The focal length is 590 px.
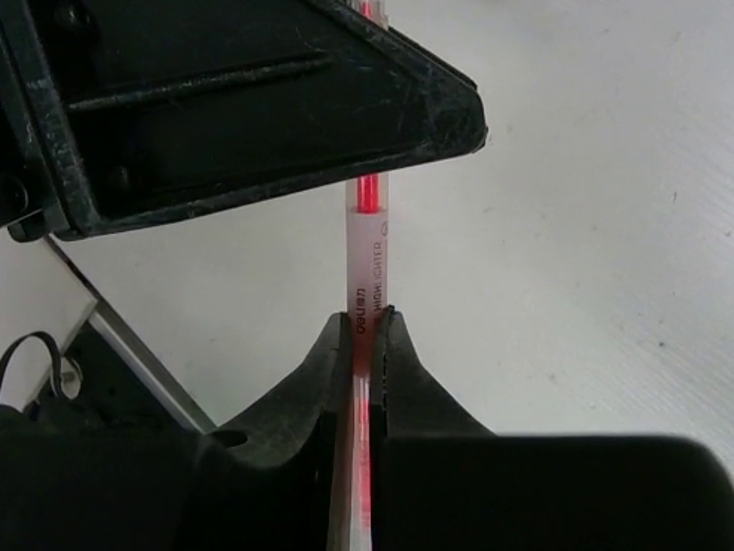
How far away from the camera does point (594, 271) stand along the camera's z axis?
298 millimetres

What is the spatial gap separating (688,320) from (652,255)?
3.6 centimetres

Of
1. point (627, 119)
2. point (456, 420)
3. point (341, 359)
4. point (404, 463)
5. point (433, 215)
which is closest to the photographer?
point (404, 463)

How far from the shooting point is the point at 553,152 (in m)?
0.306

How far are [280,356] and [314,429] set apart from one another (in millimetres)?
293

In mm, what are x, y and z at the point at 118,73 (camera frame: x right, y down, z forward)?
(-48, -39, 113)

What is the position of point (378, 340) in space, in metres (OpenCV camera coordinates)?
(0.002, 0.013, 0.120)

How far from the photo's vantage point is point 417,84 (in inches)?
4.71

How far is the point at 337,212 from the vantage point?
0.353m

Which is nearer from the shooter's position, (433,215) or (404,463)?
(404,463)

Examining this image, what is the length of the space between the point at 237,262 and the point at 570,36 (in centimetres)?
23.7

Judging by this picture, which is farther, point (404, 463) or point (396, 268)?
point (396, 268)

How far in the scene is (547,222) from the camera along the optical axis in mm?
307

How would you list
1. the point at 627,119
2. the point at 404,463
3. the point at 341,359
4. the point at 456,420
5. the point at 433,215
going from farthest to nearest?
the point at 433,215
the point at 627,119
the point at 341,359
the point at 456,420
the point at 404,463

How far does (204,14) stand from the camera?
11.1cm

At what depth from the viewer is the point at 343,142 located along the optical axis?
0.404 feet

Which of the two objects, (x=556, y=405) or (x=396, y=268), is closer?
(x=556, y=405)

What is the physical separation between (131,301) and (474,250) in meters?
0.239

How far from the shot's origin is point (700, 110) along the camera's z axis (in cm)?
27.9

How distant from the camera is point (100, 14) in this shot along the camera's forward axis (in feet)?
0.359

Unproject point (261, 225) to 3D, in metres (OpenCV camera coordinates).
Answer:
(-0.066, -0.032, 0.372)

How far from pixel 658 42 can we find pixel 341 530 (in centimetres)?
30.4

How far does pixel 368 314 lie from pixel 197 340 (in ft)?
0.903
